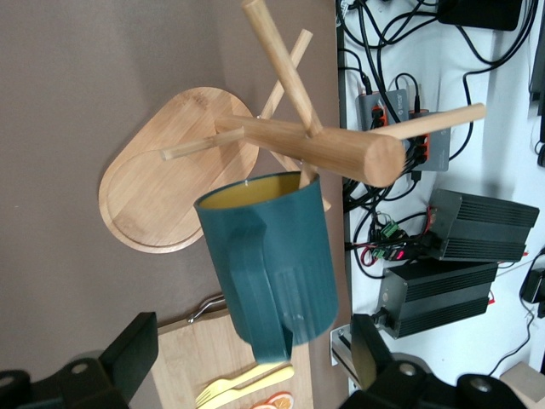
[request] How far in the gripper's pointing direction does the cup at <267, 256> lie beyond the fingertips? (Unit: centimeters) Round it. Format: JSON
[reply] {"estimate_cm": 2}
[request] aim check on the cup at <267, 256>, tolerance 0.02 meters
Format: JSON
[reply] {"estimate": false}
